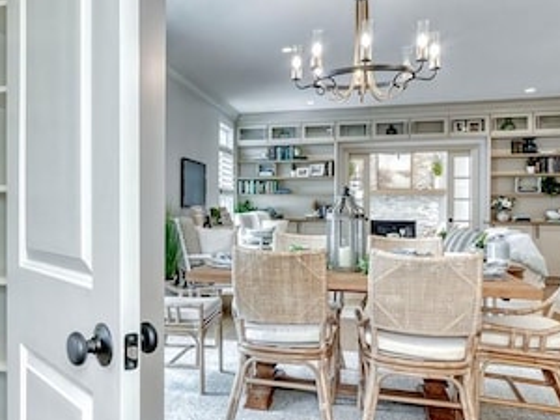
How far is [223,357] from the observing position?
3829 mm

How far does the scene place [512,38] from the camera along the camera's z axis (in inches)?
229

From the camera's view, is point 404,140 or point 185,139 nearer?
point 185,139

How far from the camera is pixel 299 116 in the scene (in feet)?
31.1

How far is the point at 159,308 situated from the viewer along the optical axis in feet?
6.78

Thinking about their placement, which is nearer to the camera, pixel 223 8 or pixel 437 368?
pixel 437 368

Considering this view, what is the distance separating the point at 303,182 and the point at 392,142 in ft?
5.10

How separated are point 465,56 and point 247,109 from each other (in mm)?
3716

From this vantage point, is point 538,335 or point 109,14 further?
point 538,335

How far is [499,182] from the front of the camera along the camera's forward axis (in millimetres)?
9299

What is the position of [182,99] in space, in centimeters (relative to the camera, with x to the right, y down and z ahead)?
(-125, -139, 670)

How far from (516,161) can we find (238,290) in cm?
763

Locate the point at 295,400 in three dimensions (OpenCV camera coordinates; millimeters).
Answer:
(66, 1103, 3254)

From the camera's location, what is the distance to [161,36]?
2.06 meters

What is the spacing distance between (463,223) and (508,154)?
3.98 ft

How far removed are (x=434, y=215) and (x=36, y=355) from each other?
900 centimetres

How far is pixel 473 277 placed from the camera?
254cm

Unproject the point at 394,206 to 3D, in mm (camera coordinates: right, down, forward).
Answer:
(1780, -66, 9612)

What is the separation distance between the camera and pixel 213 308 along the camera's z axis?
133 inches

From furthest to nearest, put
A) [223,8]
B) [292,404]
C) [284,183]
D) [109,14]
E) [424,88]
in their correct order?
[284,183] > [424,88] > [223,8] > [292,404] > [109,14]

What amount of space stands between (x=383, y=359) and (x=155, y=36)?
176 cm

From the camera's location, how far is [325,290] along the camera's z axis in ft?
8.97

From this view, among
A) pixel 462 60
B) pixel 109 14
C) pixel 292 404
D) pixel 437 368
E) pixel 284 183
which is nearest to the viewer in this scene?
pixel 109 14
